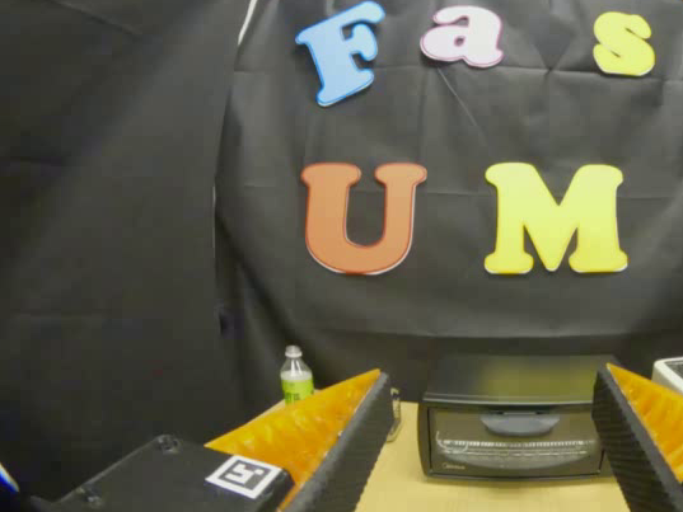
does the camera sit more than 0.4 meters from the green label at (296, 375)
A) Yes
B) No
A)
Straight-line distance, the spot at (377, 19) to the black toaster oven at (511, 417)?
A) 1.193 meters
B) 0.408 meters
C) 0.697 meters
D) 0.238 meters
A)
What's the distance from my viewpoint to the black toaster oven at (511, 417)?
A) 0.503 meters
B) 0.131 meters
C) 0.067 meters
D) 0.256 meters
A)
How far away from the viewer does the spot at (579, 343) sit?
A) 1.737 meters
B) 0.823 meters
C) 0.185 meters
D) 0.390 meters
B)
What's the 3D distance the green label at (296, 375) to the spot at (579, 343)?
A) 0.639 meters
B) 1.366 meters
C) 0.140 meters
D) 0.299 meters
A)
